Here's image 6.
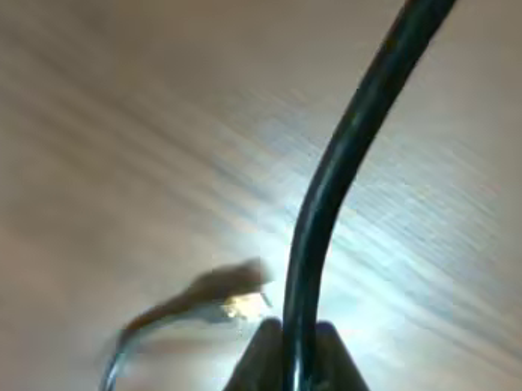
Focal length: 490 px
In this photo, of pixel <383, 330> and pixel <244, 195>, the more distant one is pixel <383, 330>.
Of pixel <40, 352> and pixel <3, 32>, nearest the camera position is pixel <3, 32>.
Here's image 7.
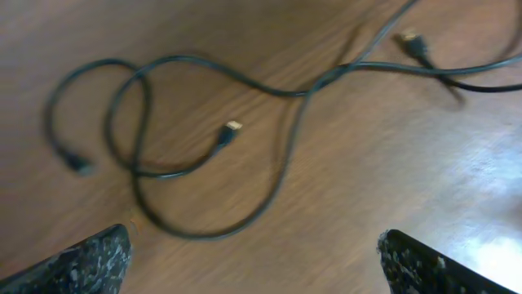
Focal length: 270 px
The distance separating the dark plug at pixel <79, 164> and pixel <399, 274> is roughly 30 cm.
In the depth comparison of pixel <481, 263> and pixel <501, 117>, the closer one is pixel <481, 263>.
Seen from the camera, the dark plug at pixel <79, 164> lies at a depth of 27 cm.
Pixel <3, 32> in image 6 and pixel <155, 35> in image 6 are 5 cm apart.
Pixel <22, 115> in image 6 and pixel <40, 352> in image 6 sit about 14 cm from each other.
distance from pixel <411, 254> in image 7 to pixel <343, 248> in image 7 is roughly 17 cm
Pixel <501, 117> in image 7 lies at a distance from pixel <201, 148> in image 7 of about 30 cm.
